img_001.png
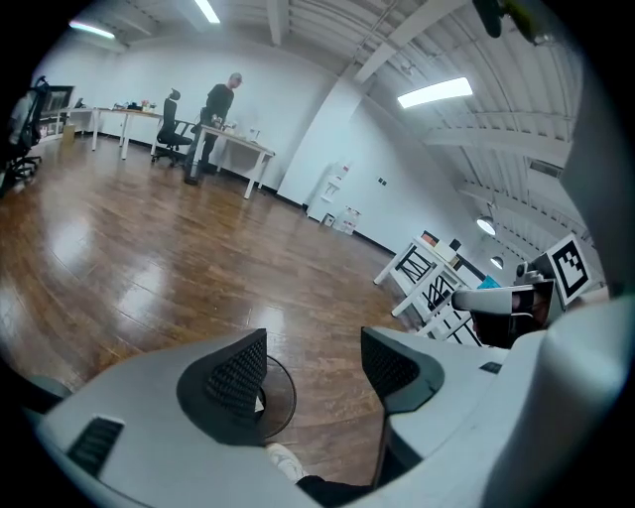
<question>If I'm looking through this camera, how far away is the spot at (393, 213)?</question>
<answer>3.19 m</answer>
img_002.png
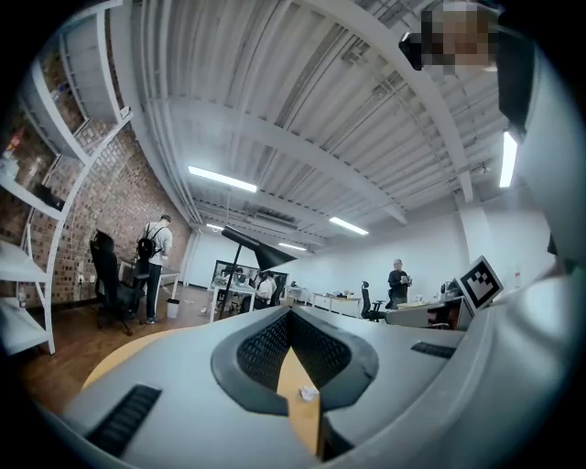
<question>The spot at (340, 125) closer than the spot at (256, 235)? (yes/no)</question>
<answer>yes</answer>
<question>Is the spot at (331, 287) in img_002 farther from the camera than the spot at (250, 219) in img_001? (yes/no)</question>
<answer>yes</answer>
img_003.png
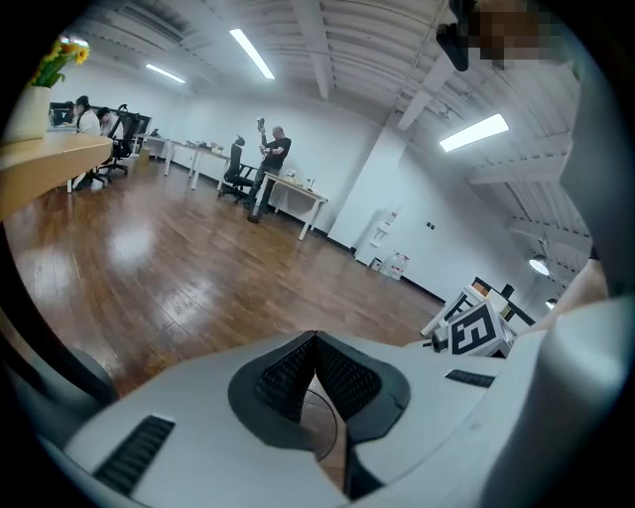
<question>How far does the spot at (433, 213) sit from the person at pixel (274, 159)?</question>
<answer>3.16 m</answer>
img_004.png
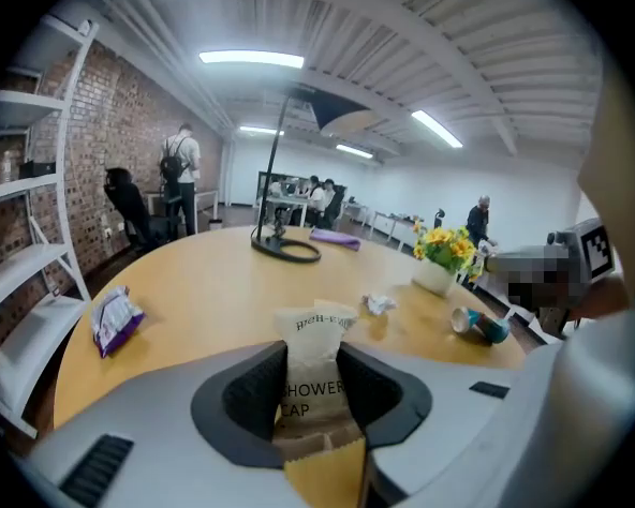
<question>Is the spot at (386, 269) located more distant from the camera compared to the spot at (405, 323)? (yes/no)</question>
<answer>yes</answer>
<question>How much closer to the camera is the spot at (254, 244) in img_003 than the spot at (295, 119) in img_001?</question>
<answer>0.54 m</answer>
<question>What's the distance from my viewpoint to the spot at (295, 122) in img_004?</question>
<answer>3.66 m</answer>
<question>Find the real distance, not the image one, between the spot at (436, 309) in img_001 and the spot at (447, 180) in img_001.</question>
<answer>3.24 m</answer>
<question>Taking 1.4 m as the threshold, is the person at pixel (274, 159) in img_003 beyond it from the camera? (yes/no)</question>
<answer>yes</answer>
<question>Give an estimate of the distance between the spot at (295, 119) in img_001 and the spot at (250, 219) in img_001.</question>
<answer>2.06 m</answer>
